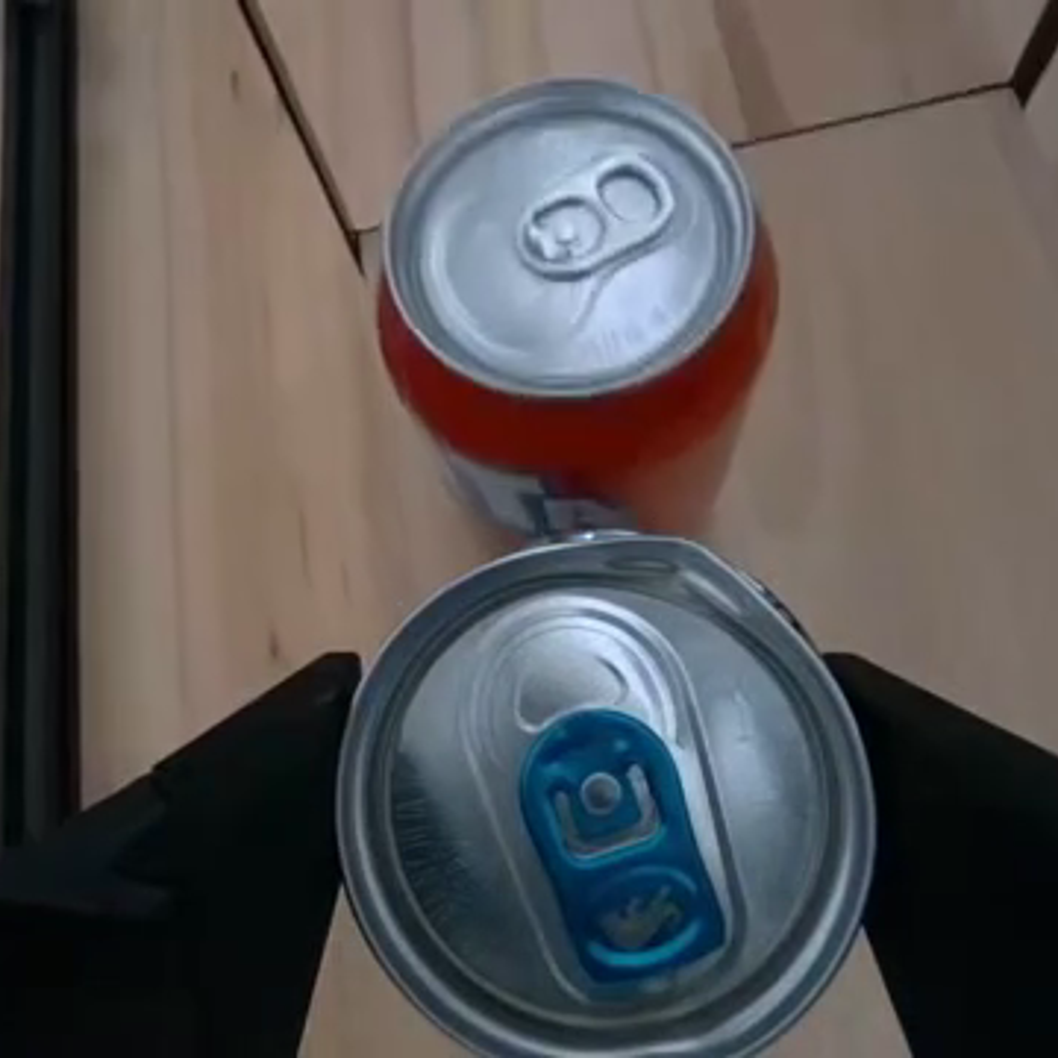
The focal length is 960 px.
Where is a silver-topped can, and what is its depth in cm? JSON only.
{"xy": [609, 809], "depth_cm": 8.6}
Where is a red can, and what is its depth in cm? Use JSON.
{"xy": [577, 277], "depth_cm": 13.3}
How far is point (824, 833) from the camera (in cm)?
8.5
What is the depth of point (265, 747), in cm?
7.9
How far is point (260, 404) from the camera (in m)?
0.323
